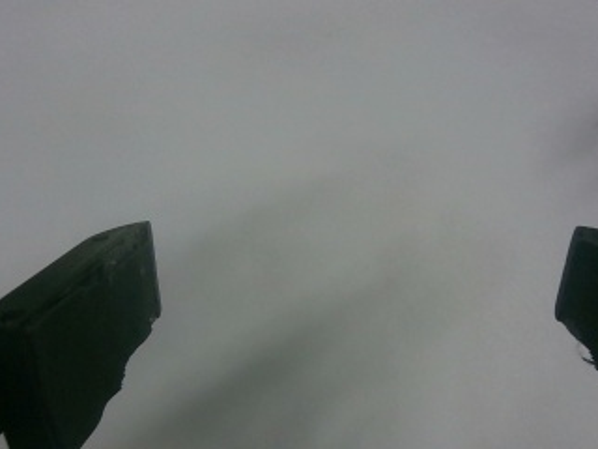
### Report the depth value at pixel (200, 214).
~20.6 centimeters.

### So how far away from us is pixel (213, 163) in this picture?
~22.1 centimeters.

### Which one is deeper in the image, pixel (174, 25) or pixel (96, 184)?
Pixel (174, 25).

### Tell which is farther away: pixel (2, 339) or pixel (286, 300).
Pixel (286, 300).

